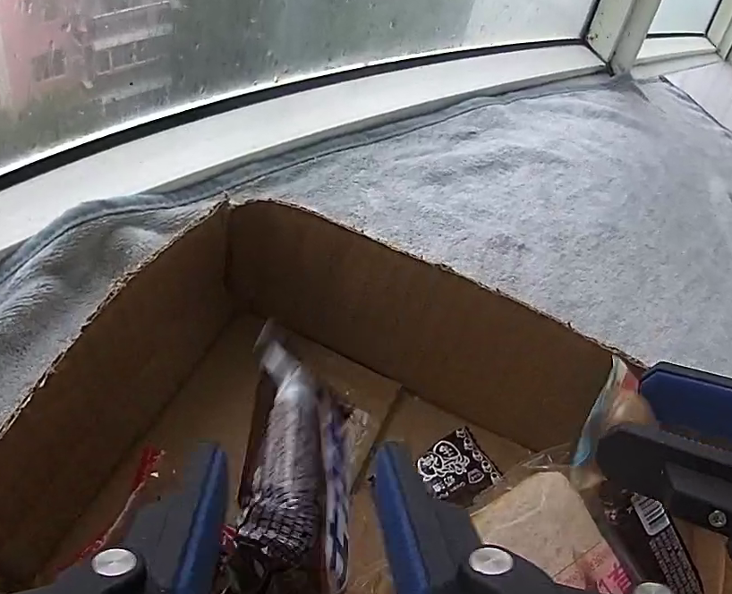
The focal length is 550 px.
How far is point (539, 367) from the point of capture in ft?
0.657

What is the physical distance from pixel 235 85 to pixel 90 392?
8.73 inches

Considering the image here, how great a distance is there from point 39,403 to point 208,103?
0.226 meters

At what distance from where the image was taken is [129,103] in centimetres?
26.5

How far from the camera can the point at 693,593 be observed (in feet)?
0.506

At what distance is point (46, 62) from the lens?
0.214 metres

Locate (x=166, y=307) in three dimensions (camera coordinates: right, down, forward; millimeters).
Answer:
(-68, 3, 181)

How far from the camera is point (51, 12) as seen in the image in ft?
0.650

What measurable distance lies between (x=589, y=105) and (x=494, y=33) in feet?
0.389

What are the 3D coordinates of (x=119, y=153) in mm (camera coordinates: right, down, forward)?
(-130, -78, 266)

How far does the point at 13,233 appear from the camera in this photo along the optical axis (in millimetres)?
223

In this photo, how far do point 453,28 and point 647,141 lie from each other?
220mm

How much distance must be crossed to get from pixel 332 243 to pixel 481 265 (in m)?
0.121

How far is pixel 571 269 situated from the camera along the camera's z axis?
311mm

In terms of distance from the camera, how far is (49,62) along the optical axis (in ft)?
0.706

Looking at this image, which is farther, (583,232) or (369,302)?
(583,232)

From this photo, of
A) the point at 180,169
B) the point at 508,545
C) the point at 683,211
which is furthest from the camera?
the point at 683,211

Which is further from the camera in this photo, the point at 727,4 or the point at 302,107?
the point at 727,4

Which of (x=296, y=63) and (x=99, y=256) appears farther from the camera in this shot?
(x=296, y=63)

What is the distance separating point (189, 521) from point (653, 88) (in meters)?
0.711

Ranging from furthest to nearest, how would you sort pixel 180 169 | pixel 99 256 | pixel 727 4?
1. pixel 727 4
2. pixel 180 169
3. pixel 99 256

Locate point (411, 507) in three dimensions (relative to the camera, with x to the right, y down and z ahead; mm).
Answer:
(9, 37, 93)

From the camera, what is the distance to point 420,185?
1.086 feet
